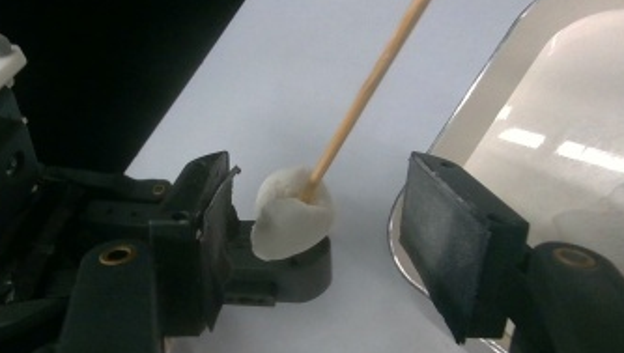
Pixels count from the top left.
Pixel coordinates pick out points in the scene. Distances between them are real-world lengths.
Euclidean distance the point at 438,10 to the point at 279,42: 14.6cm.
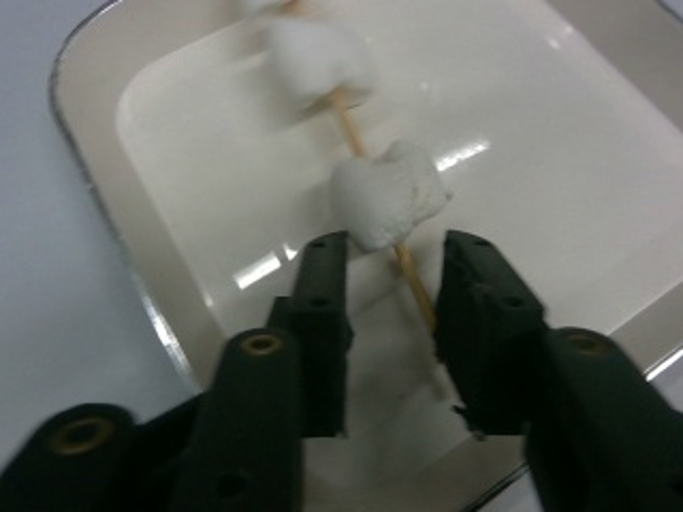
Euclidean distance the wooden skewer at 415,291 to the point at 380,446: 3.6cm.
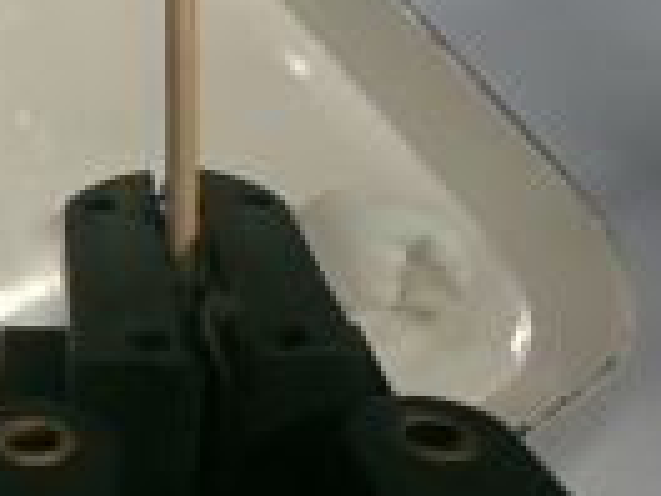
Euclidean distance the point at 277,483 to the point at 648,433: 15.2cm.
